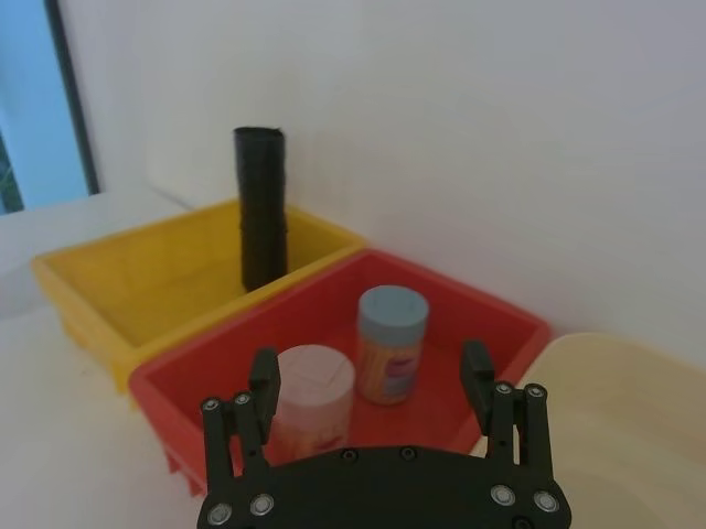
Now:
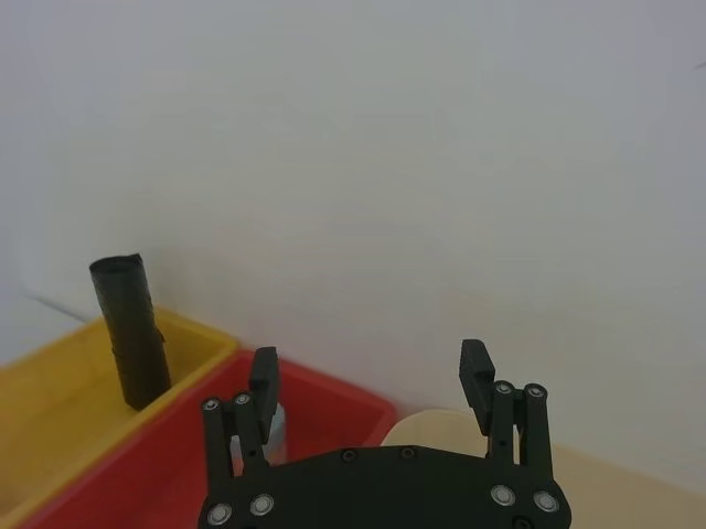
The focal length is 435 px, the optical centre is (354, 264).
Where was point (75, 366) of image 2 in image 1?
[197, 243]
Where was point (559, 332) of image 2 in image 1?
out of view
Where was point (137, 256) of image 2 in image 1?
[277, 131]
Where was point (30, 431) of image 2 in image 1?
[152, 295]
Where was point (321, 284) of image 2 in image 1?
[481, 176]
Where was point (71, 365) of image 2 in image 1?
[193, 241]
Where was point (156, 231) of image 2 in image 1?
[294, 114]
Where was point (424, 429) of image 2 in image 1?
[582, 355]
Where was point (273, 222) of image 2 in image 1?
[437, 98]
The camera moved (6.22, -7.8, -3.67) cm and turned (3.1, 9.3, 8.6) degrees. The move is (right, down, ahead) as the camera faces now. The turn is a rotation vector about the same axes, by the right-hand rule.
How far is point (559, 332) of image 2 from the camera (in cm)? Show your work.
In image 1: out of view, so can't triangulate
Depth: about 30.4 cm
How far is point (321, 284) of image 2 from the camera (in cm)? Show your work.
In image 1: (481, 176)
Lens distortion: small
Without the rotation = (481, 176) rotated by (-3.1, -9.3, -8.6) degrees = (394, 190)
Shift in y = 190 - 284 = -94 px
Pixels from centre = 190 - 264 = -74 px
Depth = (focal length * move down - pixels from centre * move ahead) / shift = (435 * (-7.8) - (-74) * (-3.67)) / (-94) = (-3393 - 271.58) / (-94) = -3664.58 / (-94) = 39.0 cm
